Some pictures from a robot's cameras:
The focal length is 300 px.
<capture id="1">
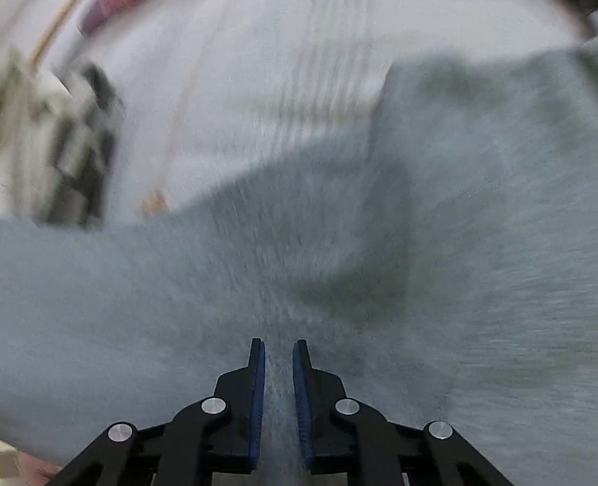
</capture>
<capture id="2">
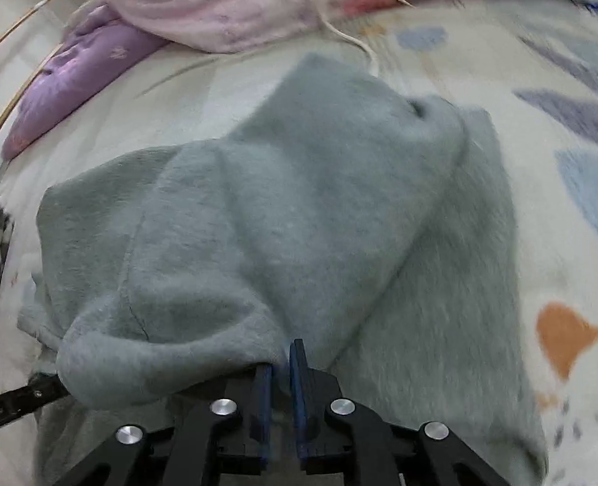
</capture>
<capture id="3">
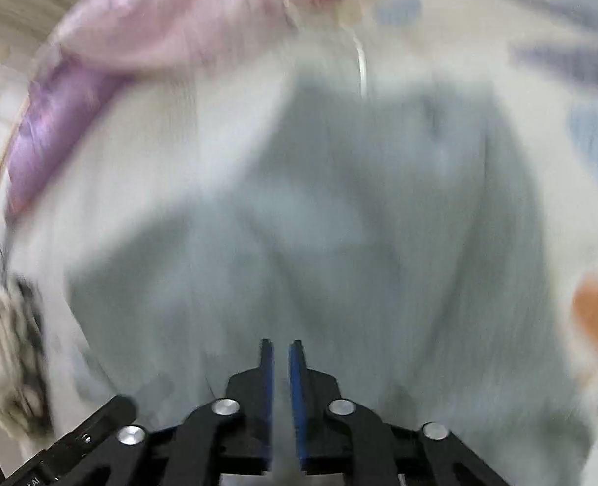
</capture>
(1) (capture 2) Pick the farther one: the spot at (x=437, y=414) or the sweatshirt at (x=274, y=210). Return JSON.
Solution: {"result": "sweatshirt at (x=274, y=210)"}
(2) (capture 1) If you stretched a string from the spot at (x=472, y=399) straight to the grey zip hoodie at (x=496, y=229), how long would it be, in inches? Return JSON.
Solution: {"result_in": 3}
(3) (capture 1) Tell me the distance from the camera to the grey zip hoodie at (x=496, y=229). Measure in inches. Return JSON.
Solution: {"result_in": 4}
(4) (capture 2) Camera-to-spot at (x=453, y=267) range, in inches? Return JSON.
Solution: {"result_in": 6}
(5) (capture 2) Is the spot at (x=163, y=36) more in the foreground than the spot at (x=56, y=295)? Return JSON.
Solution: {"result": false}
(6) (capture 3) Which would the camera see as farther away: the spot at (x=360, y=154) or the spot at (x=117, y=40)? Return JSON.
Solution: {"result": "spot at (x=117, y=40)"}
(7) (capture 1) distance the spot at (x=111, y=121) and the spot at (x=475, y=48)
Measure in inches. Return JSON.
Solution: {"result_in": 14}
